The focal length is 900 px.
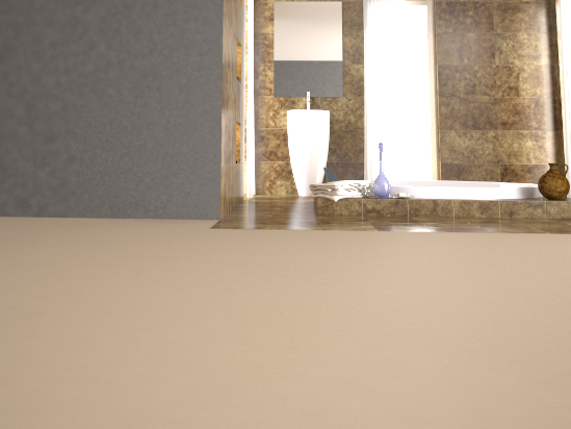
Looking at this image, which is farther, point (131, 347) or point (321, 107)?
point (321, 107)

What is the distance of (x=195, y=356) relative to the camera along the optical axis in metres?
2.16

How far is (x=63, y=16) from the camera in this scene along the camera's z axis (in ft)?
20.5

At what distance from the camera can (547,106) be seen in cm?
1001

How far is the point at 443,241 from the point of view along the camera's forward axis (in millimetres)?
5023

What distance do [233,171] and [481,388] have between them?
563 cm

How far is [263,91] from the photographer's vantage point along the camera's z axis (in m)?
10.0

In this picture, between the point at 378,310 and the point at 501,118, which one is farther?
the point at 501,118

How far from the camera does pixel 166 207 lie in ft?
20.7

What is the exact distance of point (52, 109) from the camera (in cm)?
628

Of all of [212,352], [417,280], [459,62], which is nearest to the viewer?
[212,352]

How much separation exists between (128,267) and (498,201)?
152 inches

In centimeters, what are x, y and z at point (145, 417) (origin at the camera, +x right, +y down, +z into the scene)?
(-25, 34, 169)

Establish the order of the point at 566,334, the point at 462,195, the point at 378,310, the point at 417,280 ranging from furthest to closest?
1. the point at 462,195
2. the point at 417,280
3. the point at 378,310
4. the point at 566,334

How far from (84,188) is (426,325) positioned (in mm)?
4141

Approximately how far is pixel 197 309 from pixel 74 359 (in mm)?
698

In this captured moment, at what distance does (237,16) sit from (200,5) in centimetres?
148

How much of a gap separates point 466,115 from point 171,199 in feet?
15.6

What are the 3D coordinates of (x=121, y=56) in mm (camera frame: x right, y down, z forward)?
(-1157, -1082, 6247)

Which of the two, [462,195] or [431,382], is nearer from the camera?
[431,382]

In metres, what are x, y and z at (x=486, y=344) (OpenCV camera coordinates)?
(0.48, 0.30, 2.36)

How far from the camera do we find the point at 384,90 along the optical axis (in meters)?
9.99

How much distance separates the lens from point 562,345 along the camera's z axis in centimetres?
237
